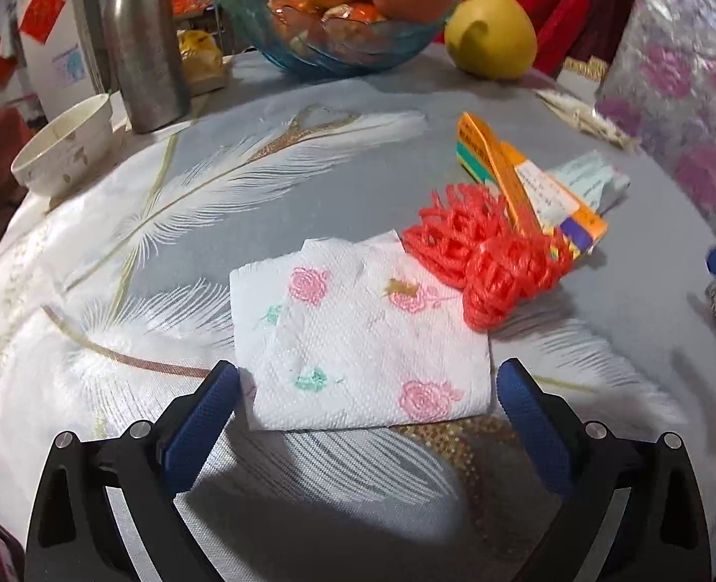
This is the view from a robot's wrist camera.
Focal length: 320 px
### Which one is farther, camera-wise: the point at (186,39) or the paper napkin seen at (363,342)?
point at (186,39)

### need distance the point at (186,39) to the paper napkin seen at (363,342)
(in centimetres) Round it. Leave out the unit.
37

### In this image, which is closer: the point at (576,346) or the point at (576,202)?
point at (576,346)

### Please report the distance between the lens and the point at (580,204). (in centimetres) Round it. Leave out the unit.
14

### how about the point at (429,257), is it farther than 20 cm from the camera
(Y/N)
N

